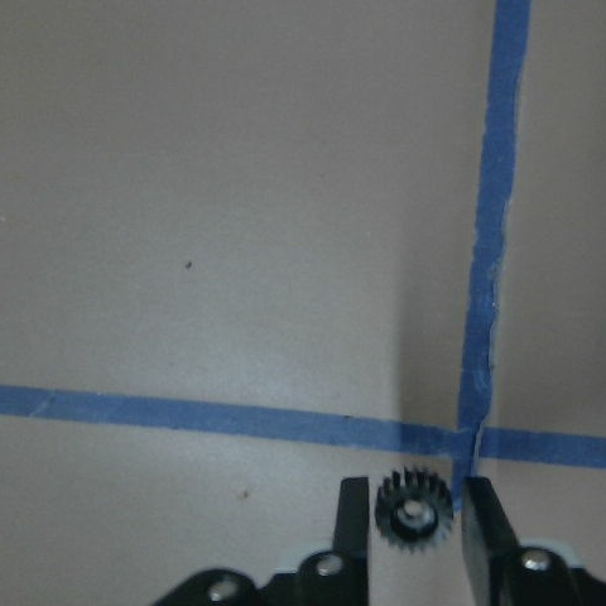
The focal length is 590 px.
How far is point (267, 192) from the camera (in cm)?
18.4
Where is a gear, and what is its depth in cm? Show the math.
Location: (413, 501)
Endpoints: (414, 470), (414, 549)
Span in the image = 549 - 470 = 79 px
Real span: about 2.2 cm
Depth = focal length * real span / span in the image = 590 * 2.2 / 79 = 16.4 cm
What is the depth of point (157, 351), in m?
0.193
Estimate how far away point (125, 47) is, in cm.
18.3
